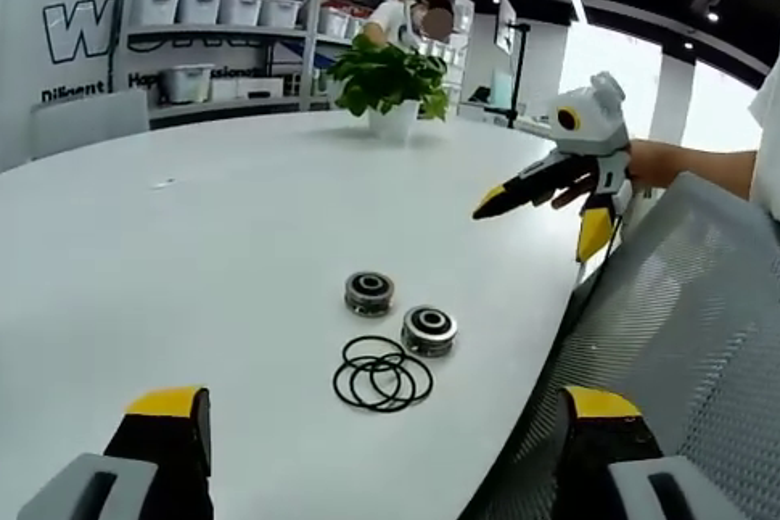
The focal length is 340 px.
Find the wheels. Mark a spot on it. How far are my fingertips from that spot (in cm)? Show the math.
Where the fingertips would meet: at (406, 397), depth ≈ 11.6 cm
Wheels: at (369, 293), depth ≈ 27.4 cm
Forward = object depth − fingertip depth = 27.4 − 11.6 = 15.8 cm
Right of the fingertips ≈ -2.7 cm
Down from the fingertips ≈ -1.3 cm
Total distance = √(forward² + right² + down²) = √(15.8² + (-2.7)² + (-1.3)²) = 16.1 cm
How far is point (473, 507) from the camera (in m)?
0.15
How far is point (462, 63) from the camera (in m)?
4.53
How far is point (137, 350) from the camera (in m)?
0.19
